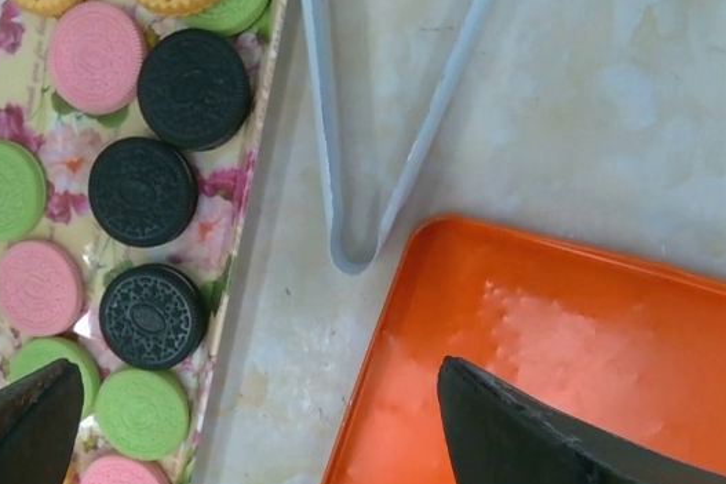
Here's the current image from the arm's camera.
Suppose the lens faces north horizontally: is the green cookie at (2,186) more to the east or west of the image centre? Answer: west
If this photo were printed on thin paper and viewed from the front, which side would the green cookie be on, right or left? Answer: left
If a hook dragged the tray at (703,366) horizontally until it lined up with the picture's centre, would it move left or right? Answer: left
